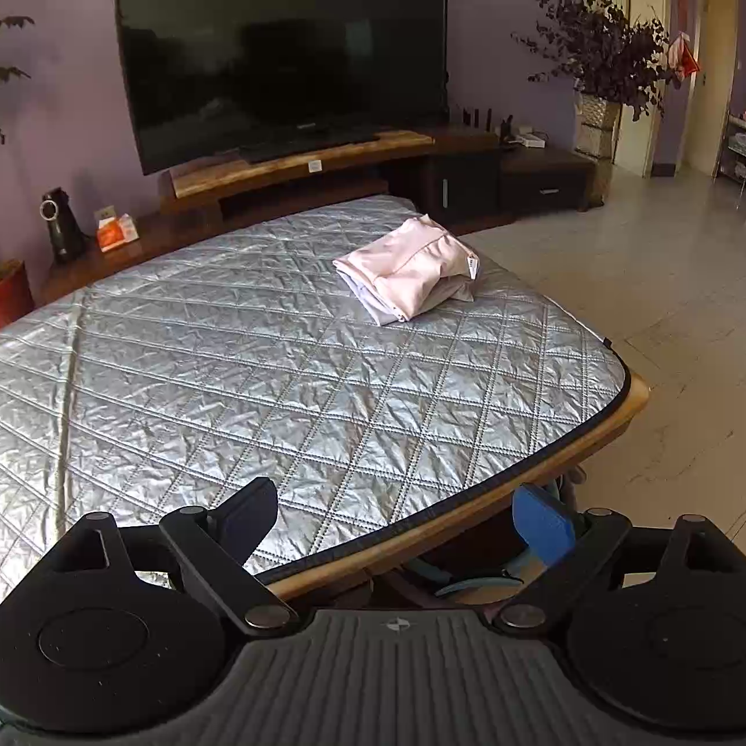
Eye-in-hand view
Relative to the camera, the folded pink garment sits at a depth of 19.5in.
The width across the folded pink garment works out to 6.0in.
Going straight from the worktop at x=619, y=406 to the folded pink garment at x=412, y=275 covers 10.8in.
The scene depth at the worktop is 16.4in.
